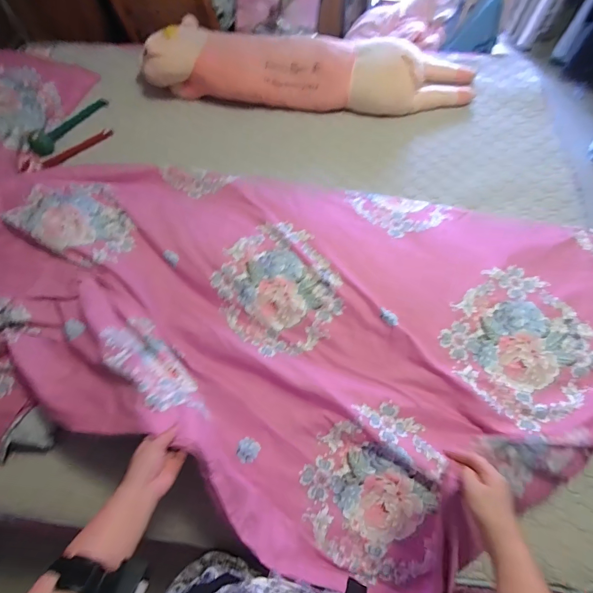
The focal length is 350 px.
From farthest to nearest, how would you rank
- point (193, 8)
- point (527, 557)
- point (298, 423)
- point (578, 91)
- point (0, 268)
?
point (578, 91)
point (193, 8)
point (0, 268)
point (298, 423)
point (527, 557)

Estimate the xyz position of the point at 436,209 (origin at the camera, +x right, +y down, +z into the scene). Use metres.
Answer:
(0.398, -0.245, 1.041)

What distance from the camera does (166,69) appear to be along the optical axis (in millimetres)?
1247

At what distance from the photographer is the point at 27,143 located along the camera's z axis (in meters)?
1.176

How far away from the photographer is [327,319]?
0.892 m

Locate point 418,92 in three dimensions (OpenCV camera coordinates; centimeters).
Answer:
(40.1, -67.0, 122.7)

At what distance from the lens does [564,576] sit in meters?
0.668

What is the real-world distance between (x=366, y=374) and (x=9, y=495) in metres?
0.933

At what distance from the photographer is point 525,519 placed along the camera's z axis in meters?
0.710

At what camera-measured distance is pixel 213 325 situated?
915mm

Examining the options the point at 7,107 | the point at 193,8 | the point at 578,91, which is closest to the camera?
the point at 7,107

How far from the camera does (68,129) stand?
127.2 cm

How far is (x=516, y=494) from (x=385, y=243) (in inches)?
24.37

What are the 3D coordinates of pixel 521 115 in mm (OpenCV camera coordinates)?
(736, -587, 1226)

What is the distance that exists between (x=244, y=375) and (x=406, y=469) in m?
0.421

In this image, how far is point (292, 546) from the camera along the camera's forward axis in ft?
2.209

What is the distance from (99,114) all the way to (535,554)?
1.790m

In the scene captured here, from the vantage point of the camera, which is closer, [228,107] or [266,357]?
[266,357]

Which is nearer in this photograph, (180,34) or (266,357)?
(266,357)

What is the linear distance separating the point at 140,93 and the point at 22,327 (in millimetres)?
996

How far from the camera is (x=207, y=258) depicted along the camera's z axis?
95.9 cm

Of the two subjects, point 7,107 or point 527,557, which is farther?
point 7,107

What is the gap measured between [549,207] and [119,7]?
1.697m
